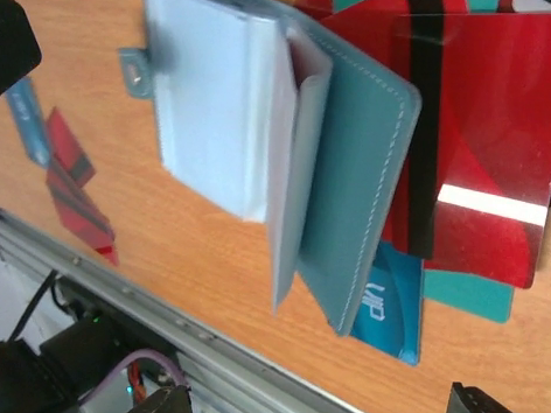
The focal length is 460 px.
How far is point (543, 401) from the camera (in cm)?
18.4
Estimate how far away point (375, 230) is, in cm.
15.0
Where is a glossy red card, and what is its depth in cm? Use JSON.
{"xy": [508, 67], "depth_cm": 12.7}
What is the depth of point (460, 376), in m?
0.206
